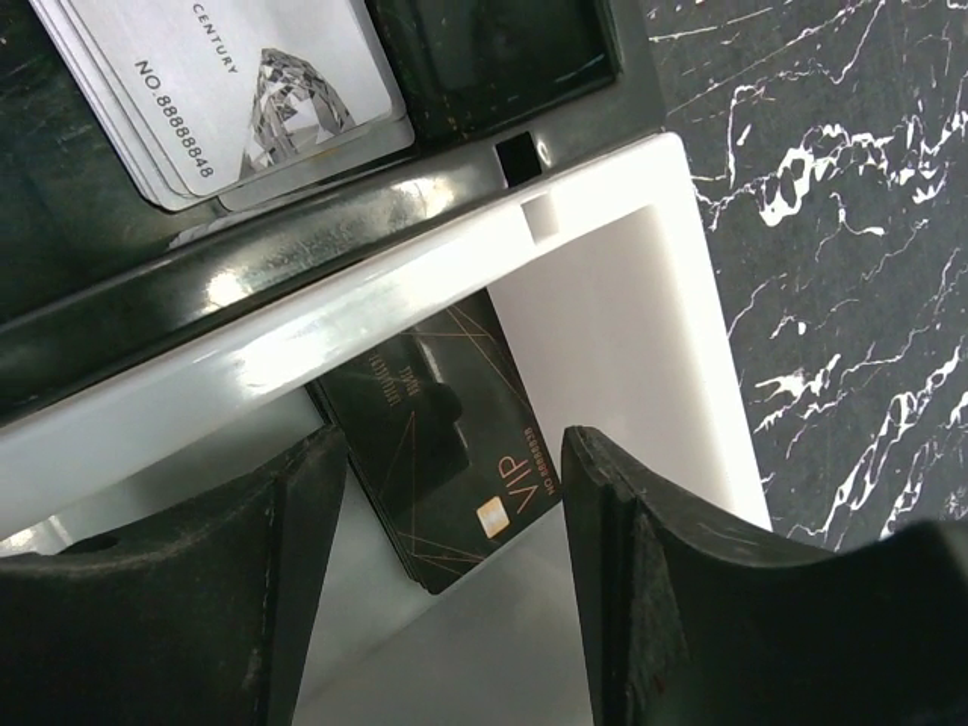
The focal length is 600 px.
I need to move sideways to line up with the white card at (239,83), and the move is 4.5 centimeters to the left.
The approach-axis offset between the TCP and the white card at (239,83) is 4.9 centimeters.
